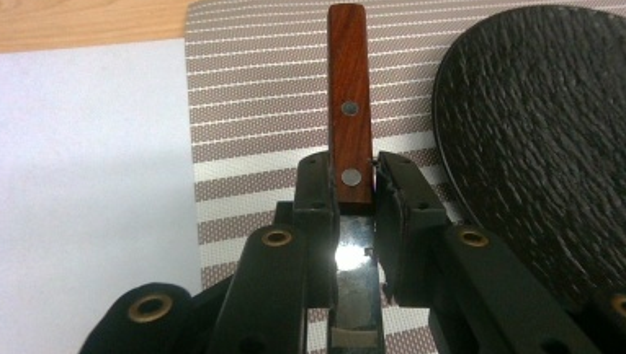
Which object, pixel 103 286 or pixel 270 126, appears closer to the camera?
pixel 103 286

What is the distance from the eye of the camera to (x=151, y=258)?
17.1cm

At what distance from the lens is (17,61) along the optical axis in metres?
0.218

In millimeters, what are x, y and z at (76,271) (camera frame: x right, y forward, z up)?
(-110, 167, -44)

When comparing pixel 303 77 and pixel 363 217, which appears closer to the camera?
pixel 363 217

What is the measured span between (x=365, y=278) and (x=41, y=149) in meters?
0.195

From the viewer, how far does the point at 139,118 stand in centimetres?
20.5

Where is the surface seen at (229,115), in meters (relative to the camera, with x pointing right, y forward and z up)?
(-0.049, 0.209, 0.036)

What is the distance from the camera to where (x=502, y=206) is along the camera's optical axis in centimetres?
17.6

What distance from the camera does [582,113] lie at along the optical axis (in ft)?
0.689

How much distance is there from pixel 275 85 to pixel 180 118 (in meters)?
0.060

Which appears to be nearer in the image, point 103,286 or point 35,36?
point 103,286

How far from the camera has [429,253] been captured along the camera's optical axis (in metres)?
0.079

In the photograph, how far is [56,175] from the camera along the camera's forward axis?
0.615ft

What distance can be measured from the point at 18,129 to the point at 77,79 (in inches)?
1.67

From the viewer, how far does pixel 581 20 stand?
0.228 meters
